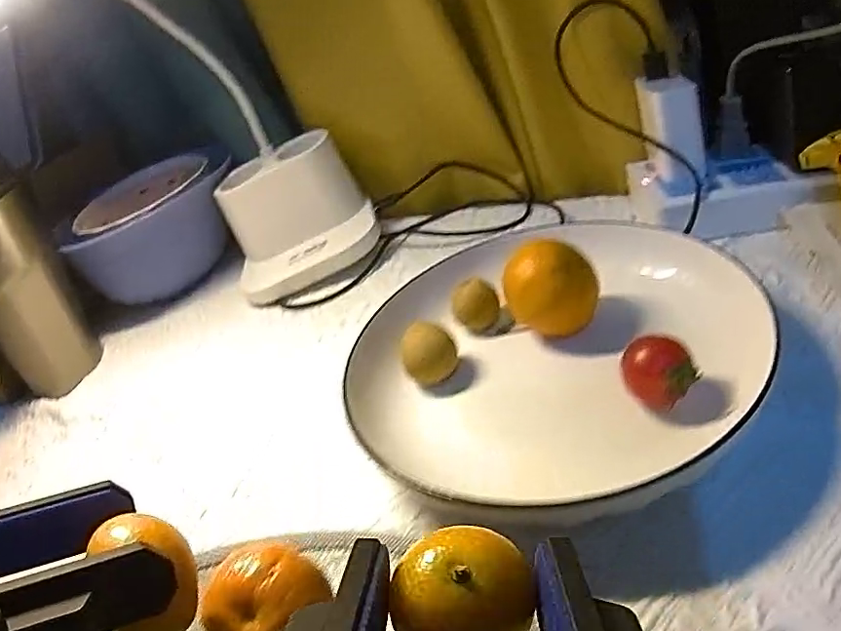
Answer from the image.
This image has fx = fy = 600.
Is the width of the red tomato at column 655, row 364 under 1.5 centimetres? No
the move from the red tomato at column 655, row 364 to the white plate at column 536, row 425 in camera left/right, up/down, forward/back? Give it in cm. left 4.0, down 2.3, forward 2.6
